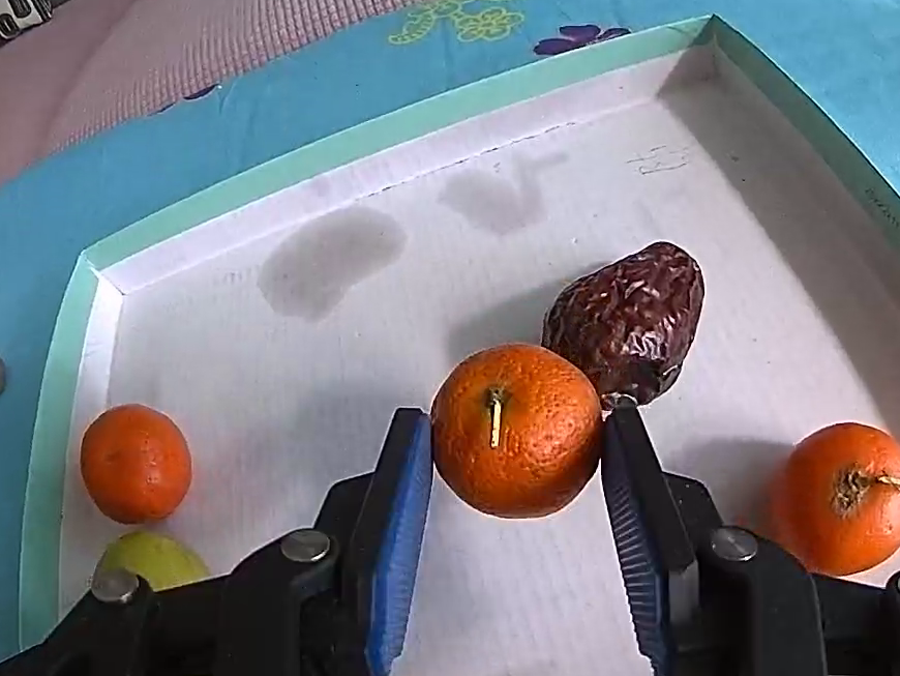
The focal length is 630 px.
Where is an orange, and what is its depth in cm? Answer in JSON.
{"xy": [515, 413], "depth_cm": 11.5}
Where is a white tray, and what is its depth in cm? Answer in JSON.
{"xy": [297, 316], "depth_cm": 21.9}
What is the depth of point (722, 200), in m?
0.209
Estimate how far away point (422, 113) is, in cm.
23.4
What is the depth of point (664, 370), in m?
0.154
